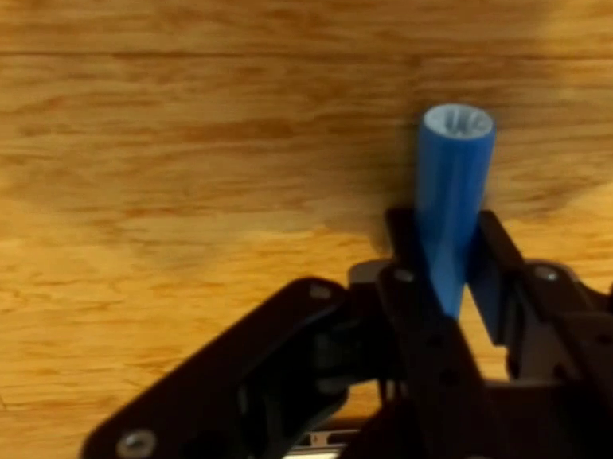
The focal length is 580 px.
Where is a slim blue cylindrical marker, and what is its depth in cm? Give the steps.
Pixel: (456, 125)
Endpoints: (416, 202), (478, 214)
Span in the image = √((478 - 416)² + (214 - 202)²) = 63 px
Physical span ≈ 1.6 cm
Distance from the camera = focal length × physical span / span in the image = 580 × 1.6 / 63 = 14.7 cm
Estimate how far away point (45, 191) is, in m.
0.15
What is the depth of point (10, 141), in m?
0.14
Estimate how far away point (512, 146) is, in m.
0.16
